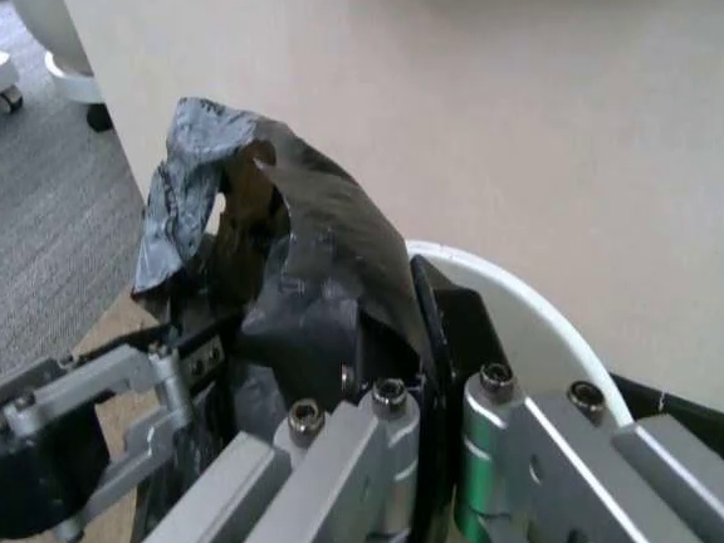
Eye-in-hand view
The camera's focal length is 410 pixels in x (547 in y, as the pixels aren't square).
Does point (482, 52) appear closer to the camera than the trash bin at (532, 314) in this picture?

nope

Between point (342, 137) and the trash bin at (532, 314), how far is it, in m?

approx. 0.270 metres

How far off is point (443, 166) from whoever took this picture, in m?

approx. 0.427 metres

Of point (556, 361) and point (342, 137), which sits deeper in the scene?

point (342, 137)

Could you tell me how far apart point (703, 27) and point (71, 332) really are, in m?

approx. 0.807 metres

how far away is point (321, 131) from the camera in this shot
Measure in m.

approx. 0.467 metres

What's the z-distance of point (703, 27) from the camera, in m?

approx. 0.282 metres

